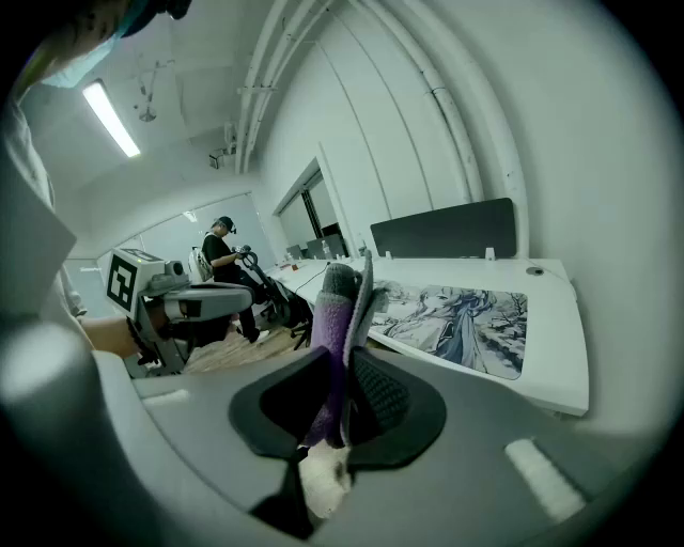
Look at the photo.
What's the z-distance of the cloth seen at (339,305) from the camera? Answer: Close to 0.3 feet.
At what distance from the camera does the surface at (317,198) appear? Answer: The depth is 6.5 feet.
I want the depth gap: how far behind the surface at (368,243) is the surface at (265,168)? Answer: The surface at (265,168) sits 3.8 feet further back.
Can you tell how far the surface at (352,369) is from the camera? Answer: About 0.3 feet from the camera.
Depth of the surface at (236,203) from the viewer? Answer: I'd say 9.0 feet.
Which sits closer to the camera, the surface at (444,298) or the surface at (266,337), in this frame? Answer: The surface at (444,298) is nearer.
